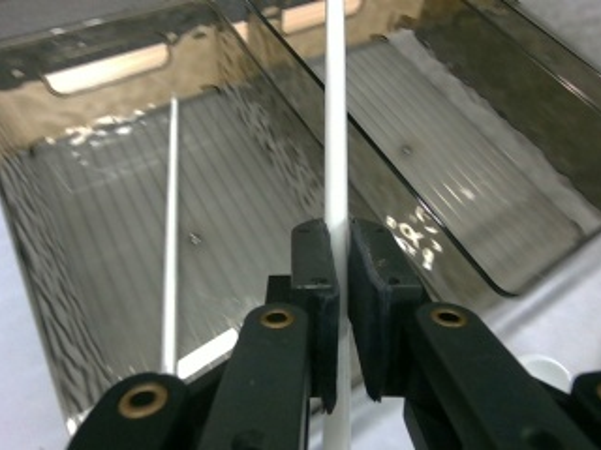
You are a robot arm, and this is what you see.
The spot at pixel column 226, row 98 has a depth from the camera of 13.0 inches.
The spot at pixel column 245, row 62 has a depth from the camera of 10.6 inches.
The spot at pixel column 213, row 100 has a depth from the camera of 13.1 inches.
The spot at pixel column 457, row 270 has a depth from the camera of 8.1 inches.
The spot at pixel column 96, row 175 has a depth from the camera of 11.3 inches.
